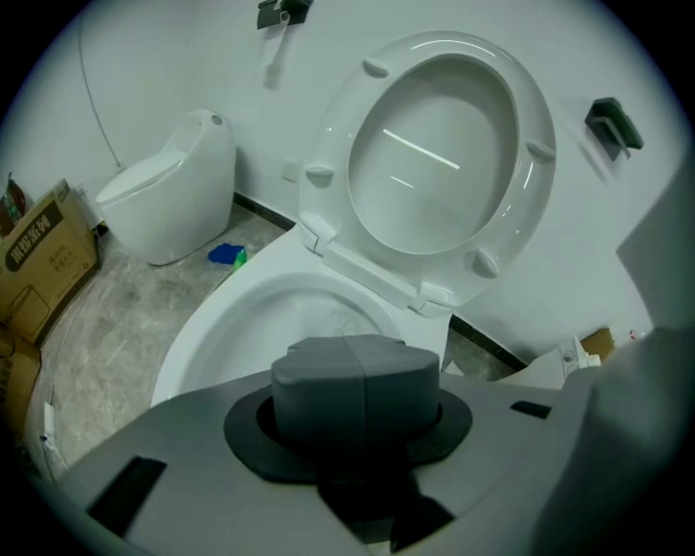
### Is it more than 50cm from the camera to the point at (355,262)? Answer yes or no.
no

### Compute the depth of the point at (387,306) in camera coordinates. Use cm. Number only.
27.8

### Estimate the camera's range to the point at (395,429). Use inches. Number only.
2.7

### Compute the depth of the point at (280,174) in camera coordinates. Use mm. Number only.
660

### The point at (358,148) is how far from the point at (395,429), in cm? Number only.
30.3

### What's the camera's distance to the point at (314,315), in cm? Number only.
37.6

